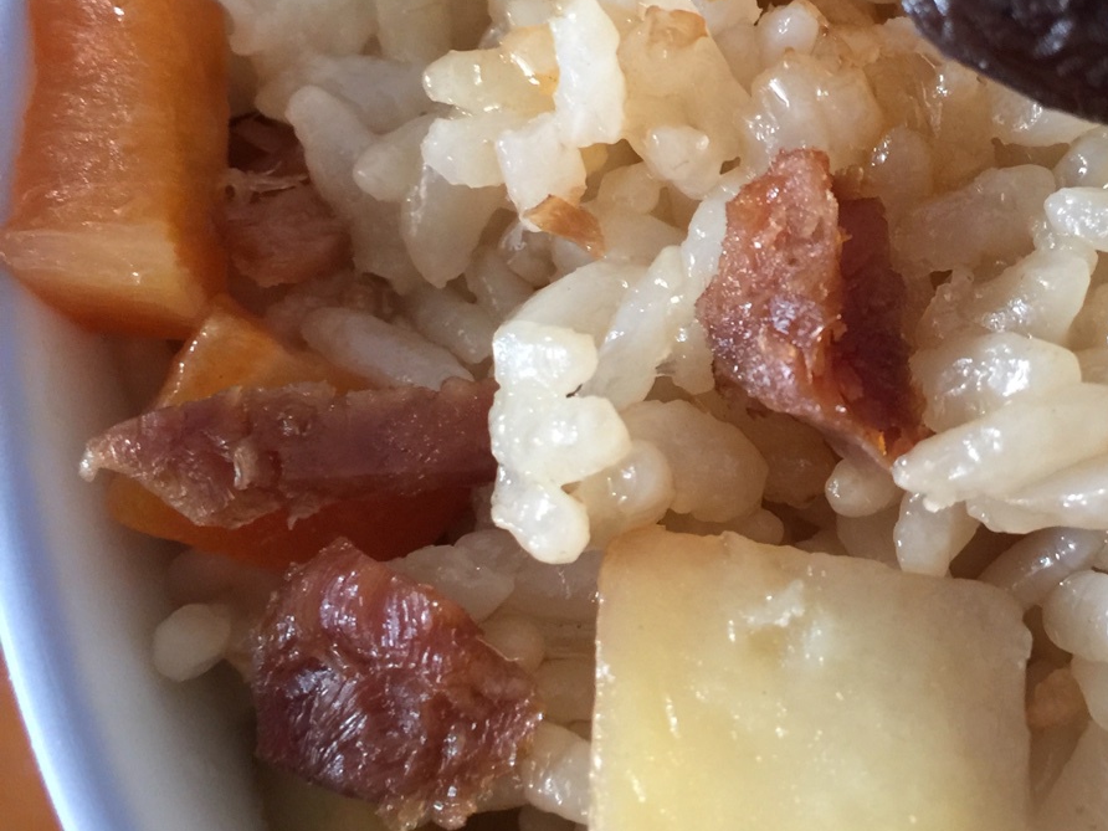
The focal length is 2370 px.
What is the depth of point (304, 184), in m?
0.11
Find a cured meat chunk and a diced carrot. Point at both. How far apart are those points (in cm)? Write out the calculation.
Cured meat chunk: at (299, 447), depth ≈ 9.9 cm
Diced carrot: at (304, 535), depth ≈ 10.3 cm
Difference in the image plane ≈ 0.4 cm
Depth difference = 10.3 - 9.9 = 0.4 cm
Straight-line distance = sqrt(difference in the image plane^2 + depth difference^2) = sqrt(0.4^2 + 0.4^2) = 0.6 cm
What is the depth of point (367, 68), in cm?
11.1
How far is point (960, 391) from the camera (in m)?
0.10
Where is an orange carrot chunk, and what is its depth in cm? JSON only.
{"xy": [273, 533], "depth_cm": 10.2}
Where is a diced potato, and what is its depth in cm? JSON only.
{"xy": [811, 763], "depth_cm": 9.2}
